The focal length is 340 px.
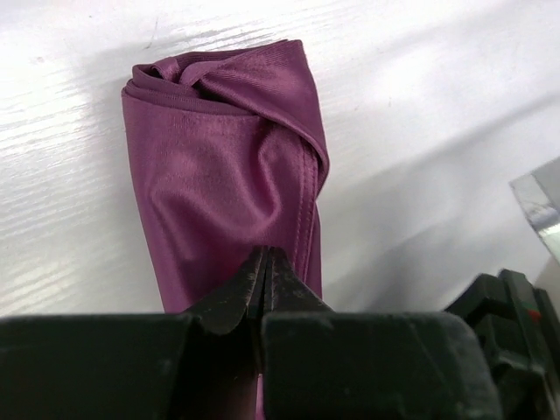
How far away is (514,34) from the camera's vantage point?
19.6 cm

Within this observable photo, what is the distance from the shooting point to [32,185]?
0.127m

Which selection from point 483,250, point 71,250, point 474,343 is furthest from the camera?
point 483,250

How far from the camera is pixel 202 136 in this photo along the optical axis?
0.419ft

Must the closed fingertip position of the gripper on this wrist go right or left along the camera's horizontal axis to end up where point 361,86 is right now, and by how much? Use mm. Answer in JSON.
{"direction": "right", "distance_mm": 45}

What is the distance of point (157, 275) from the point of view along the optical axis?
139 mm

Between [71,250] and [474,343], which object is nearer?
[474,343]

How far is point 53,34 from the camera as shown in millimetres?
116

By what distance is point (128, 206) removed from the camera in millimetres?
142

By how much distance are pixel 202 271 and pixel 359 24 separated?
0.431 ft

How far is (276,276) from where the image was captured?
4.12 inches

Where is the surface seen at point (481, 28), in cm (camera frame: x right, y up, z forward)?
(10.9, 10.2, 18.5)

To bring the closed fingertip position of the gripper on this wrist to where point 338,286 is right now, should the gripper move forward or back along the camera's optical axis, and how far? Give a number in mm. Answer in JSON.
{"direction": "forward", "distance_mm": 52}

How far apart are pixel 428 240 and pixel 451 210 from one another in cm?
2.4

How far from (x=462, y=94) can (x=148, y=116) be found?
0.171m

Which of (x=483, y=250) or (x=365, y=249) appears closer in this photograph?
(x=365, y=249)

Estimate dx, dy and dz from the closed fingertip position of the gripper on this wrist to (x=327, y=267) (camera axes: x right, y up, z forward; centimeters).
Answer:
(3.1, -1.3, 4.5)

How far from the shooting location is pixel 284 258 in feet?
0.407

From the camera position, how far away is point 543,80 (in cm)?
21.7

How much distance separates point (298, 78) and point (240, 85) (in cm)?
2.5

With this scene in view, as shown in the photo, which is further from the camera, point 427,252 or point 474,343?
point 427,252

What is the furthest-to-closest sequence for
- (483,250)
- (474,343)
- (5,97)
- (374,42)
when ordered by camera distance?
(483,250)
(374,42)
(5,97)
(474,343)

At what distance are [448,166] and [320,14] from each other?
118 millimetres

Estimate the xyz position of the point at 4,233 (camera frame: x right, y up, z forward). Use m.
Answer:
(-0.105, -0.007, 0.128)

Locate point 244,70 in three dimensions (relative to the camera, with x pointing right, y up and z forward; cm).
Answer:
(-1.4, 5.5, 13.0)

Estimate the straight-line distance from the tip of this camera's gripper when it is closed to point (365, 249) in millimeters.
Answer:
75

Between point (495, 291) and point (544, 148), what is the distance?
0.486 ft
